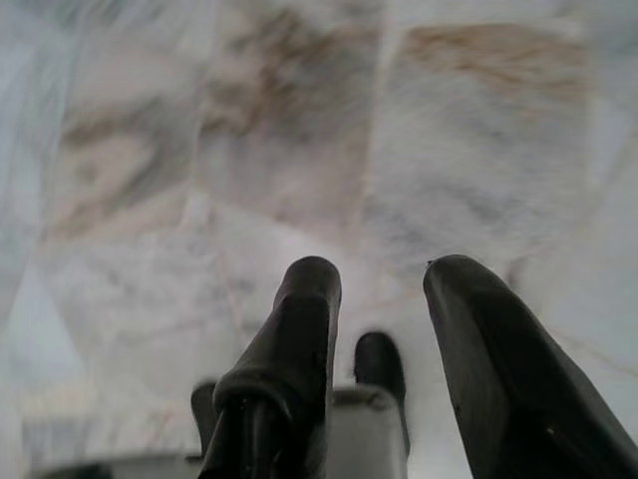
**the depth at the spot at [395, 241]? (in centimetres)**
Approximately 62.9 centimetres.

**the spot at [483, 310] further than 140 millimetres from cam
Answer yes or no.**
No.

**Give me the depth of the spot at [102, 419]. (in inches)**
Approximately 28.2 inches.

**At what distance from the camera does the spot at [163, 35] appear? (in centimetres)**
Approximately 82.0 centimetres.

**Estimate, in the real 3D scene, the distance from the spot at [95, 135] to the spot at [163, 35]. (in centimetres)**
Approximately 24.7 centimetres.

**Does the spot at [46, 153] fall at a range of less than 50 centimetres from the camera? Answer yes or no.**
No.

